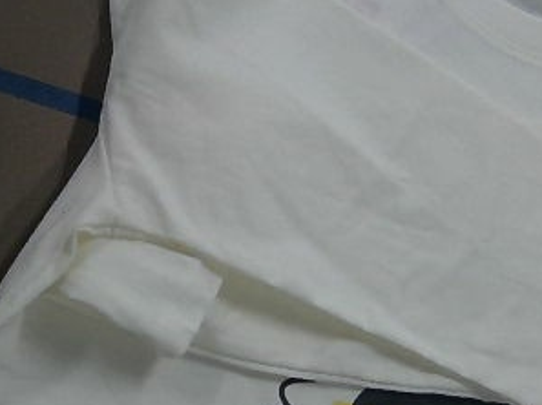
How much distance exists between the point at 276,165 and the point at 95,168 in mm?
82

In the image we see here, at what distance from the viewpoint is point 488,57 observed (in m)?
0.452

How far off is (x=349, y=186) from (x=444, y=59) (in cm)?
9.2

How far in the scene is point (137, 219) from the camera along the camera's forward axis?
0.358 meters

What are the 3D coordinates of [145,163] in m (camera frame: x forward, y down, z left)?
(0.368, -0.017, 0.055)

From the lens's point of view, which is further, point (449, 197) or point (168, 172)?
point (449, 197)

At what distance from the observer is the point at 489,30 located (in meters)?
0.457

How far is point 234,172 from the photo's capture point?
38.1cm

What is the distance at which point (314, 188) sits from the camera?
0.395m

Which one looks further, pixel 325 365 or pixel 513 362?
pixel 513 362

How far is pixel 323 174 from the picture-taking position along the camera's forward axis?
0.398m

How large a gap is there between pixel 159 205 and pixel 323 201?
0.258 feet

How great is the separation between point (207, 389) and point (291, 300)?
5.5cm

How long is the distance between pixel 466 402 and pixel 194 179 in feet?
0.554

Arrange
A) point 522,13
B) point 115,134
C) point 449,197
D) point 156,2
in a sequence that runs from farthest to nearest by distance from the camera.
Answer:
point 522,13, point 449,197, point 156,2, point 115,134

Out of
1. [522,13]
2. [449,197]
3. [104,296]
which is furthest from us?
[522,13]

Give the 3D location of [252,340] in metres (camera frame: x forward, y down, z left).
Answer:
(0.369, 0.060, 0.008)

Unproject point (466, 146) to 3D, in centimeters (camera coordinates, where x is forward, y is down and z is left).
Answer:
(43.2, -2.7, -9.7)

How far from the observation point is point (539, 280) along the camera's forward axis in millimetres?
430

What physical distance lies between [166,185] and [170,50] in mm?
66

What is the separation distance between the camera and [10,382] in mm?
336

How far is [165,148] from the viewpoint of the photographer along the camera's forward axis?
0.373 metres

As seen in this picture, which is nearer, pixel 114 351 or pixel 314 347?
pixel 114 351
